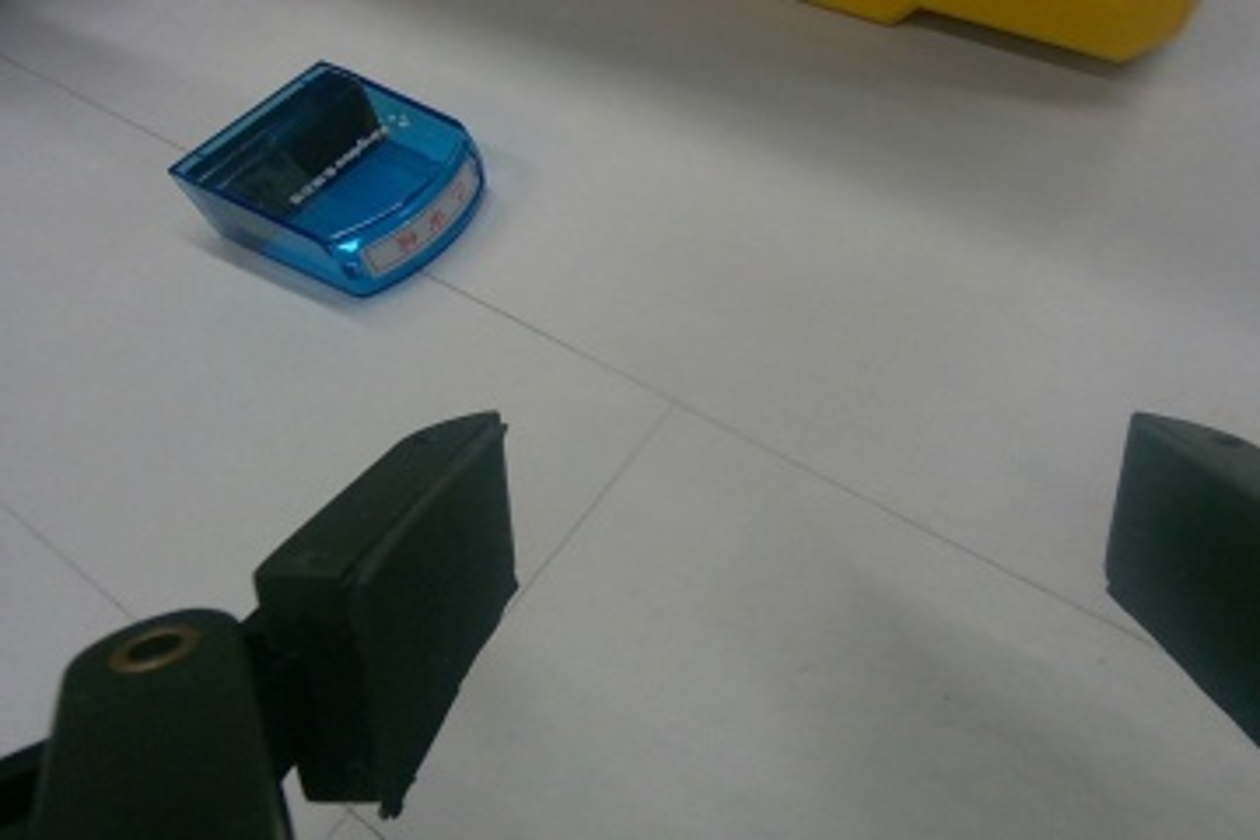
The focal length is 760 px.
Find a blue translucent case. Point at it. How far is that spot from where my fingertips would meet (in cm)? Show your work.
Where the fingertips would meet: pixel (797, 463), depth ≈ 11.2 cm
Blue translucent case: pixel (337, 183), depth ≈ 18.8 cm
Forward = object depth - fingertip depth = 18.8 - 11.2 = 7.6 cm
Right of the fingertips ≈ -10.8 cm
Down from the fingertips ≈ -6.5 cm
Straight-line distance = sqrt(forward^2 + right^2 + down^2) = sqrt(7.6^2 + (-10.8)^2 + (-6.5)^2) = 14.7 cm
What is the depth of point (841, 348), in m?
0.167
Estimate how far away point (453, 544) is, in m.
0.079
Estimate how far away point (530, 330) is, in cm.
17.5
